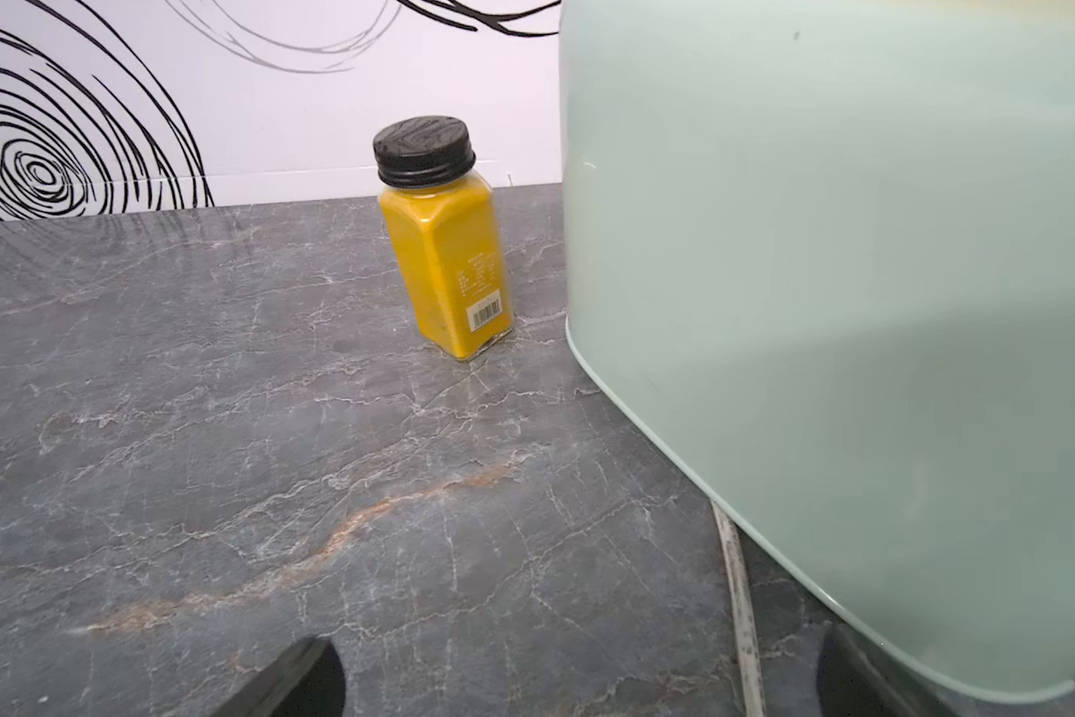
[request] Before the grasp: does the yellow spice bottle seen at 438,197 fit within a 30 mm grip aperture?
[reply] No
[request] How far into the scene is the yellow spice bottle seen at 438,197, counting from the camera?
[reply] Close to 228 mm.
